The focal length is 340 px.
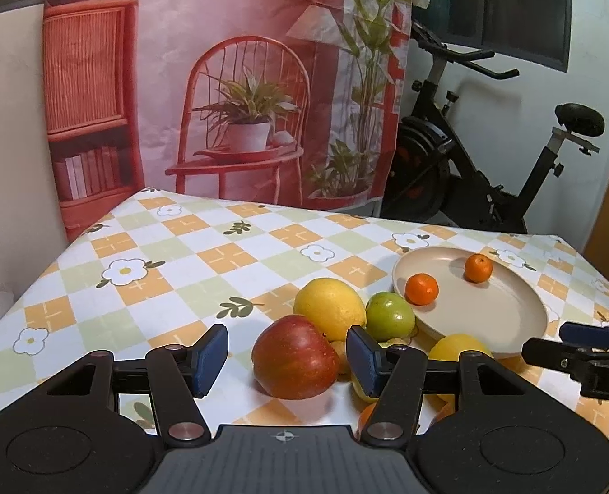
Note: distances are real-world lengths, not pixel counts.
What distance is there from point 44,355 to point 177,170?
660 mm

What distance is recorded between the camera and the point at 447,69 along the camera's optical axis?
1412mm

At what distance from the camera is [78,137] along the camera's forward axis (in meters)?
0.59

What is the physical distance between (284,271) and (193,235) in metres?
0.14

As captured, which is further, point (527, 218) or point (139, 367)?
point (527, 218)

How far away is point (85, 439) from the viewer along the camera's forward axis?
0.158 feet

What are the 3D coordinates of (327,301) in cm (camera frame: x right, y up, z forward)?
(1.9, -4.5, 27.5)

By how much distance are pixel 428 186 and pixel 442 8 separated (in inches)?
44.22

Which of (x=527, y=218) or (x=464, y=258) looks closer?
(x=464, y=258)

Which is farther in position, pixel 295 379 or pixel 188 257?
pixel 188 257

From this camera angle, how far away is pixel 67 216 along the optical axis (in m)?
0.65

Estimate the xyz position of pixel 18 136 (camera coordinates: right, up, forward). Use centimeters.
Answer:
(-82.3, 32.9, 67.7)

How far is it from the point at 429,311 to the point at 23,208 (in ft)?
3.61

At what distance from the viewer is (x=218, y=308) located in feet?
1.05

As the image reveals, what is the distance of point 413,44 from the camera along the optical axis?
1269mm

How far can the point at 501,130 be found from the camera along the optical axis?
1.30m

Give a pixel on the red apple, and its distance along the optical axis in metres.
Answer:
[296, 356], 0.214 metres

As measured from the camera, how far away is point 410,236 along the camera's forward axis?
0.51 meters
